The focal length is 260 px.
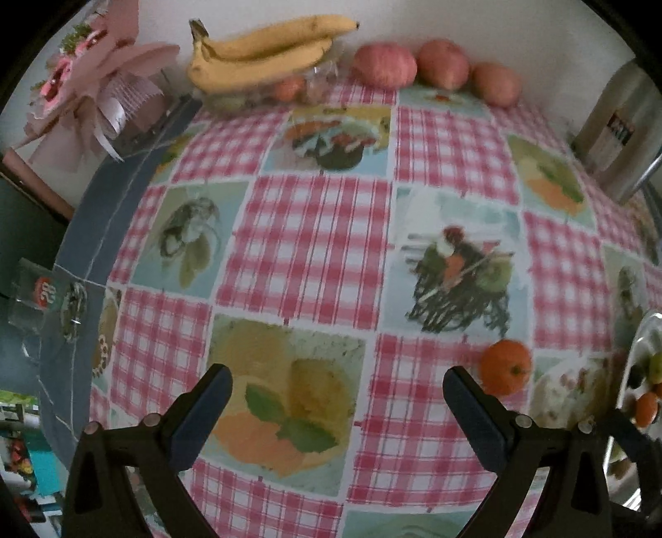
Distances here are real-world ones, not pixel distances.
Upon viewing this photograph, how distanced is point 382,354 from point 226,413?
0.122 m

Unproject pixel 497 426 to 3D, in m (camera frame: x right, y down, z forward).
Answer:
(0.052, 0.044, 0.061)

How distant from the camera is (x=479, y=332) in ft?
0.521

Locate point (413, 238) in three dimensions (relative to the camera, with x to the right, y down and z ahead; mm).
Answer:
(60, -40, 184)

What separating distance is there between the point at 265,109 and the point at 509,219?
1.006 ft

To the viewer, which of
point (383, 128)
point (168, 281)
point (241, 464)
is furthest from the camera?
point (383, 128)

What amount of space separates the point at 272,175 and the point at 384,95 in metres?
0.184

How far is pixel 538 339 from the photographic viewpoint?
14.9cm

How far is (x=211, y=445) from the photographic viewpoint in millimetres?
153

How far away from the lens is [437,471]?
133 millimetres

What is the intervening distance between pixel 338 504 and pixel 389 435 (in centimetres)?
6.6

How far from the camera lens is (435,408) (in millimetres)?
148

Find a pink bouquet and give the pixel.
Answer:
(95, 78)

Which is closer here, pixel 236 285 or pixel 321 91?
pixel 236 285

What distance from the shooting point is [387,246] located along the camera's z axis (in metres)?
0.184

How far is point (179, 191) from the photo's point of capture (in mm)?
229

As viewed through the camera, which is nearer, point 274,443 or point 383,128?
point 274,443

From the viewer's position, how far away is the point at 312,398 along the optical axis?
159 mm
